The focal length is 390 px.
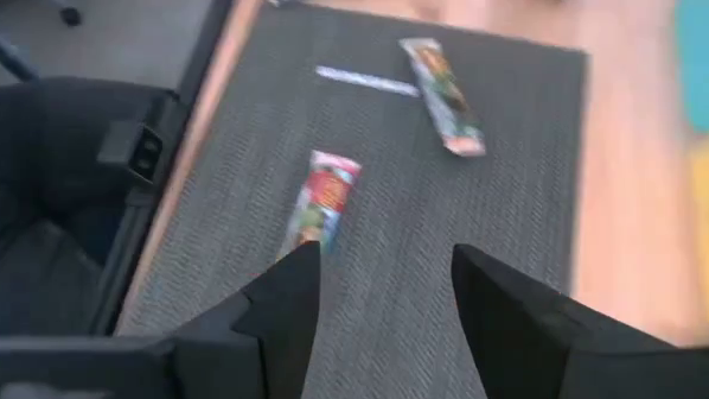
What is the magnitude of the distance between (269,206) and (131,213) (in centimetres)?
12.8

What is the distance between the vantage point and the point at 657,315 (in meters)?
0.302

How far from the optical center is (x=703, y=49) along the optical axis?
34.7 cm

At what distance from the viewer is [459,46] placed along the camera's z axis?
0.395 m

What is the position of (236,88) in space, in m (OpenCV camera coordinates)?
(-0.120, -0.113, 0.392)

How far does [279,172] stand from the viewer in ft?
1.173

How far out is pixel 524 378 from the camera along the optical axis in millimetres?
71

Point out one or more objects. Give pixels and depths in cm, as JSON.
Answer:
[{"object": "red bar", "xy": [323, 202], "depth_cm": 32.1}]

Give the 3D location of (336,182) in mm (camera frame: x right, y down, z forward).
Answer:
(-16, -15, 331)

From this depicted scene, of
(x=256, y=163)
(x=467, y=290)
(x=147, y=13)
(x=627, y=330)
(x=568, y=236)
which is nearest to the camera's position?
(x=627, y=330)

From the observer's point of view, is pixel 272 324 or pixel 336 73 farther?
pixel 336 73

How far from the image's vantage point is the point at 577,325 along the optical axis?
0.063 m

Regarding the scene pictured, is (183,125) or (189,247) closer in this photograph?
(189,247)

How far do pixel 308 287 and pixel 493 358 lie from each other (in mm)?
43

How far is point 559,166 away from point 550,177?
0.54 inches

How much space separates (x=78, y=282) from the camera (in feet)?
1.337

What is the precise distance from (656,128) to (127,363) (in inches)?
17.65

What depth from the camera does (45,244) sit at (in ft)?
1.394
